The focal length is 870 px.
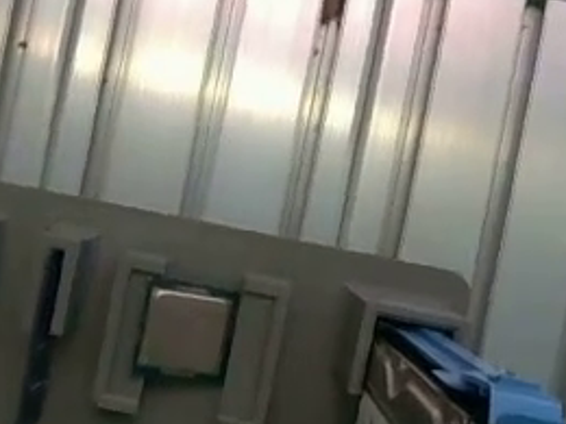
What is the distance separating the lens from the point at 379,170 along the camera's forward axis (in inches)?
13.57

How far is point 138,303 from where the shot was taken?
323 millimetres

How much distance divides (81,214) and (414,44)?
147mm

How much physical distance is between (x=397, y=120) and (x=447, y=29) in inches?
1.65

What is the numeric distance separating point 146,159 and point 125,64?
3.9 cm

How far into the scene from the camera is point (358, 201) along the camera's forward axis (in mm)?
344

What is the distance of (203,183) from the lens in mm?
343

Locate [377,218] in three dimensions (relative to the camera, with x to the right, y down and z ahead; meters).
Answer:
(0.037, 0.003, 0.344)

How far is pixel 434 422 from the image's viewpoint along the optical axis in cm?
20.9

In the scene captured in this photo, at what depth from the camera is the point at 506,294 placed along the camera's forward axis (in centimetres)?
34.8

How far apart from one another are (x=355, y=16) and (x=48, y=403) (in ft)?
0.633

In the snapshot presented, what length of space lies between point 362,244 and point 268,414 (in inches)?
2.97

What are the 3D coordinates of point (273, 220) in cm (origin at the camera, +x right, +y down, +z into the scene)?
(-0.4, 0.3, 34.2)

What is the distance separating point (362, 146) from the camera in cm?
34.6

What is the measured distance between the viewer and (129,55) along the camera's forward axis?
0.340m

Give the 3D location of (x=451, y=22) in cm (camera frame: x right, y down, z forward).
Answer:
(6.7, -7.6, 34.6)

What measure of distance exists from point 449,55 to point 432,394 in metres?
0.170

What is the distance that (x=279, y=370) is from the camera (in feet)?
1.092
